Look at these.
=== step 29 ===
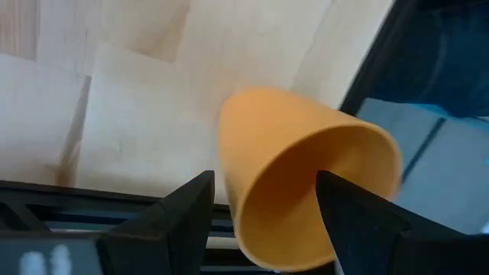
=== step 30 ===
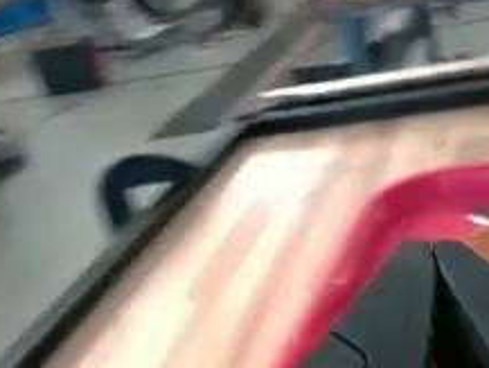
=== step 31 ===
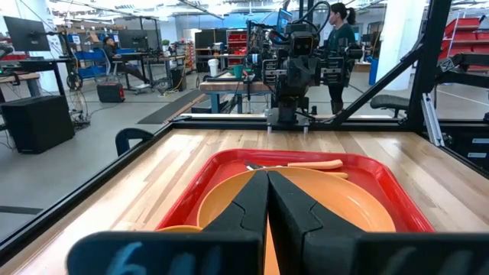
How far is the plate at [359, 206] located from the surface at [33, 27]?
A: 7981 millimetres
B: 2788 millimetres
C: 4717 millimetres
C
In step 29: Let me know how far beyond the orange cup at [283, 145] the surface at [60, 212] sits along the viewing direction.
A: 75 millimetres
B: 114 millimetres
A
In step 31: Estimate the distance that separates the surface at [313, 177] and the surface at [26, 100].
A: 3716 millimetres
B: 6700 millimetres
A
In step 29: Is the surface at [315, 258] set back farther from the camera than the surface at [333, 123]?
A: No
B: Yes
B
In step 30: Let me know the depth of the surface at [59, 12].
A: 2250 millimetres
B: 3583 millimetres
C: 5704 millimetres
C
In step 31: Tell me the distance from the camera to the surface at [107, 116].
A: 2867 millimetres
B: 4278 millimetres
B
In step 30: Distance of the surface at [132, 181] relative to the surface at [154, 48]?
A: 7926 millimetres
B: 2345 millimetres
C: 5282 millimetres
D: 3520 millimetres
C
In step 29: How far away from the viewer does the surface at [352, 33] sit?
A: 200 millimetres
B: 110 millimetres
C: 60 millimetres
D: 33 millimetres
A
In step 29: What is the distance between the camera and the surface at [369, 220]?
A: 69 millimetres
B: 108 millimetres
A
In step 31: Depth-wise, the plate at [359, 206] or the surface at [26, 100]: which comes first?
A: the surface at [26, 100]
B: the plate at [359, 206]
B
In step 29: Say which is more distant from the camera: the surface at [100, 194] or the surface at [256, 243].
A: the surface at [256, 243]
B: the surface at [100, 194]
B
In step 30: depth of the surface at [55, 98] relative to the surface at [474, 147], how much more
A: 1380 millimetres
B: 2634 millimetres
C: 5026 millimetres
C
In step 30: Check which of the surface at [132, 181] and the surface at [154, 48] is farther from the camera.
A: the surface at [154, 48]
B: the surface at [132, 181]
A
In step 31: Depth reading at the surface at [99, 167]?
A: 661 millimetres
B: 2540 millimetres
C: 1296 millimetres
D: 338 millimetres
B
